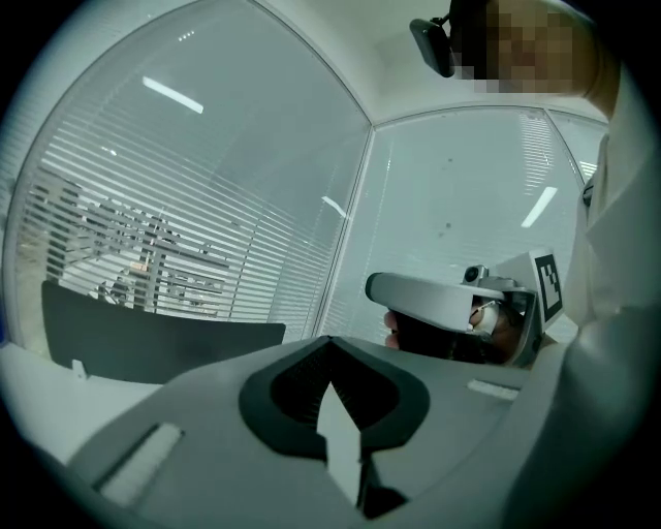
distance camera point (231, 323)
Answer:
around 40.8 cm
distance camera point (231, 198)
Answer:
around 39.4 cm
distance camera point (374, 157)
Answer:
around 80.3 cm
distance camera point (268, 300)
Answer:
around 53.4 cm
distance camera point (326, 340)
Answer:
around 10.2 cm
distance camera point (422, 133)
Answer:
around 63.4 cm
